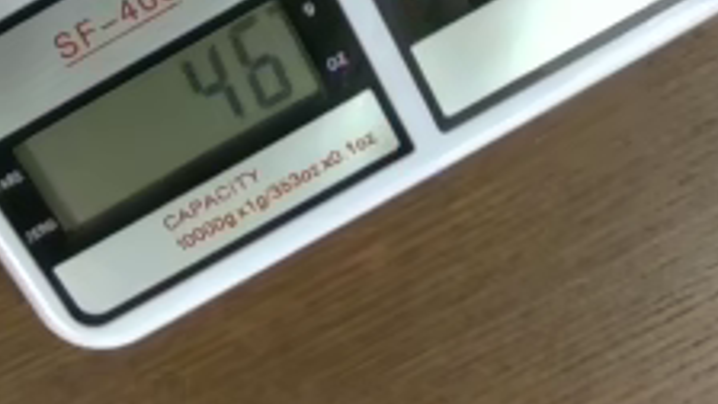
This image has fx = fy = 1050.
Operator: 4 cm wide hole, the display @ x=232, y=78 pass or not
(a) Yes (b) No
Robot: (a) Yes
Operator: How long is the display @ x=232, y=78 physically?
(a) 3.2 cm (b) 5.2 cm (c) 13.2 cm (d) 8.2 cm
Robot: (b) 5.2 cm
